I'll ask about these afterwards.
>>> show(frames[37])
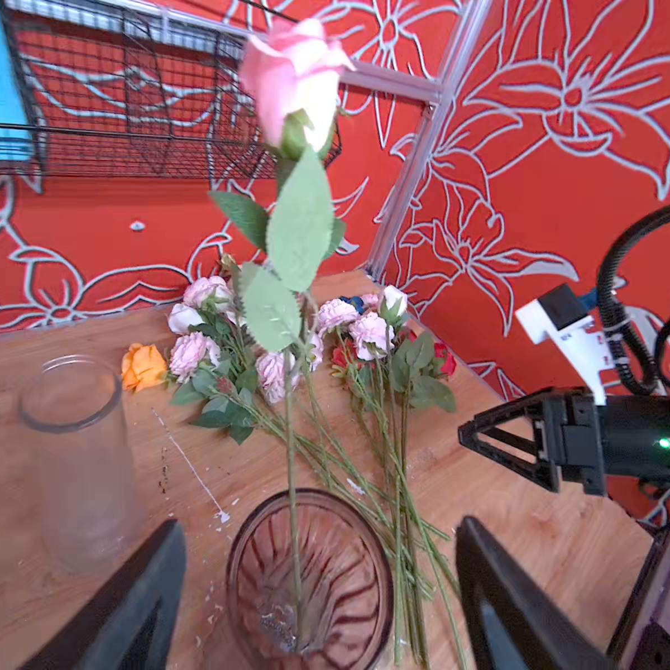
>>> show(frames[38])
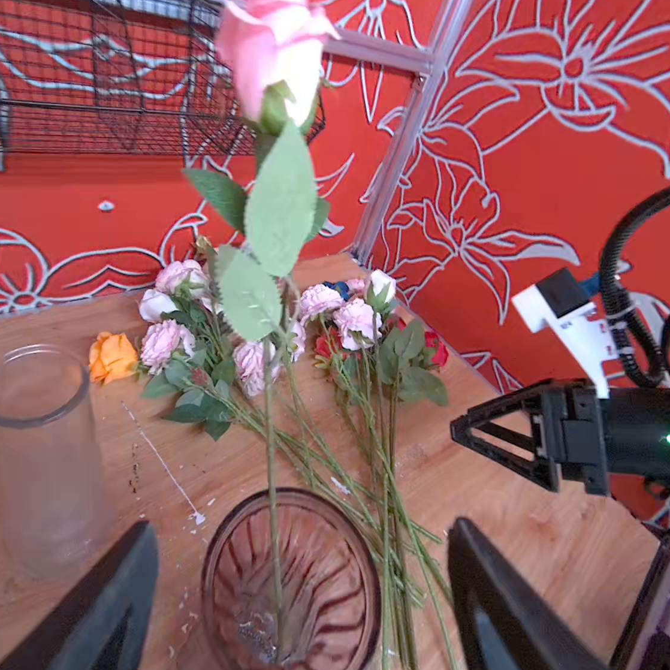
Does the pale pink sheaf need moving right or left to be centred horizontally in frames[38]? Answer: right
